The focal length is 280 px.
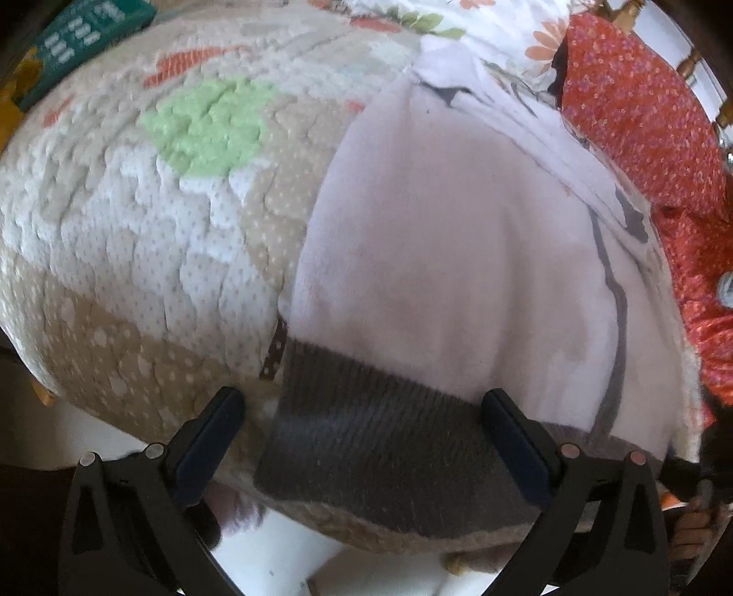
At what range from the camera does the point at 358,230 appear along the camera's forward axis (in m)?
0.107

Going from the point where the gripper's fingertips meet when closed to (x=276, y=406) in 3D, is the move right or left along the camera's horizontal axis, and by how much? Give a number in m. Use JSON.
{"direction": "left", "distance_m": 0.033}

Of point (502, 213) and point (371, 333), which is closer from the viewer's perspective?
point (371, 333)

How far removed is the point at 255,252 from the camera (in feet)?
0.331

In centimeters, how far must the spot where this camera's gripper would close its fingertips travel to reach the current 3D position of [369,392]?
3.3

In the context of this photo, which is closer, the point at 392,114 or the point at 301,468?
the point at 301,468

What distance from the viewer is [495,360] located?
0.357 feet

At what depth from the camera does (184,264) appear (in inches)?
3.69

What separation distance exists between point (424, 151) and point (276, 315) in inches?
4.86

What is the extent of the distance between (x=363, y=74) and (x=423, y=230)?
180 mm

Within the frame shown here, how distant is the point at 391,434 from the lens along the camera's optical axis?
0.320 ft

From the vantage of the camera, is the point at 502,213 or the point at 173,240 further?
the point at 502,213

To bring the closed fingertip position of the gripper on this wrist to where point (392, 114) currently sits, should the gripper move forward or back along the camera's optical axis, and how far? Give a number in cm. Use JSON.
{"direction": "forward", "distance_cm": 2.4}

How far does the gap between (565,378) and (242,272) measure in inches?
6.39

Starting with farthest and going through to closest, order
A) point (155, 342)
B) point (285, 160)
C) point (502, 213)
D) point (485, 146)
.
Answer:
1. point (485, 146)
2. point (502, 213)
3. point (285, 160)
4. point (155, 342)

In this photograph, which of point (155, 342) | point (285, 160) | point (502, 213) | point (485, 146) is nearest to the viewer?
point (155, 342)

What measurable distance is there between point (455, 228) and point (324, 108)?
0.342ft

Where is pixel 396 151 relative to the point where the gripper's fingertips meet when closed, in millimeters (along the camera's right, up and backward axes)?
(18, 118, -4)

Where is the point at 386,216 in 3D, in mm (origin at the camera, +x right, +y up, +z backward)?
(10, 38, -114)

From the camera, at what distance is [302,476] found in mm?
95

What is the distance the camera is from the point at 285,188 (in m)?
0.107

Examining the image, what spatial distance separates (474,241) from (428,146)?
0.236ft

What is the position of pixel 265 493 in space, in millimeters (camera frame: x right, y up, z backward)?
(-42, -80, -96)

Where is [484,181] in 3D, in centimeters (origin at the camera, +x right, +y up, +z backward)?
(7.6, 7.8, -15.3)

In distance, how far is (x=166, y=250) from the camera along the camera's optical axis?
9.1 cm

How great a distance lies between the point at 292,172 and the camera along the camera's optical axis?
11.1 cm

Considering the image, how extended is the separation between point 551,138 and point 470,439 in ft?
0.975
